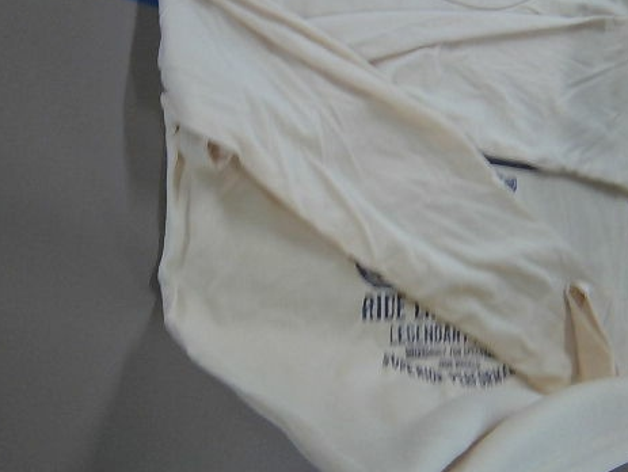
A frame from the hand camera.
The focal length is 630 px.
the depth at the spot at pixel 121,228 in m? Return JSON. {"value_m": 0.361}
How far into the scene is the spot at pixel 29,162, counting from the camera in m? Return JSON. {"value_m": 0.344}
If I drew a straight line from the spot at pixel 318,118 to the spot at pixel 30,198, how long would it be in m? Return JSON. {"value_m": 0.179}
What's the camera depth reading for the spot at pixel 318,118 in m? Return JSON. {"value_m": 0.413}
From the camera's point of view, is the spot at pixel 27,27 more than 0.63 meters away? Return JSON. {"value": false}
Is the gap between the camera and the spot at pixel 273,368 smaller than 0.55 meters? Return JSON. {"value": true}
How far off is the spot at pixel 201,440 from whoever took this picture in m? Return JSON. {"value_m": 0.368}
